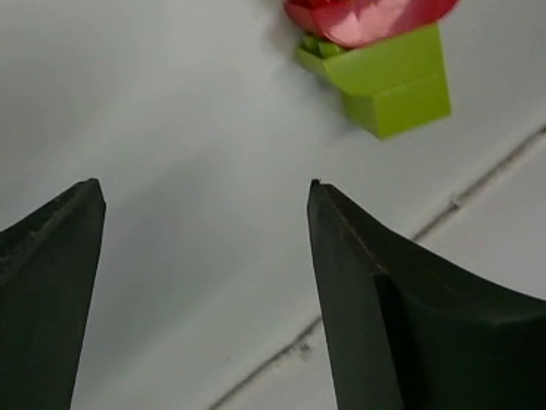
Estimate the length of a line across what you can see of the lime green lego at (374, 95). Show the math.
Actual size ≈ 3.5 cm
Opposite edges: (370, 46), (378, 136)
Size in the image = √((378 - 370)² + (136 - 46)²) = 90 px
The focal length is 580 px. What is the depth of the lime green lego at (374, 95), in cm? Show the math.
Depth = focal length · actual size / size in the image = 580 · 3.5 / 90 = 22.6 cm
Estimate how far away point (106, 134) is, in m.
0.230
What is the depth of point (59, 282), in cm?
10.9
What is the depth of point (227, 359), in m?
0.274
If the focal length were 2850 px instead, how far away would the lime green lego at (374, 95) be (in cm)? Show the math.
Depth = focal length · actual size / size in the image = 2850 · 3.5 / 90 = 110.8 cm
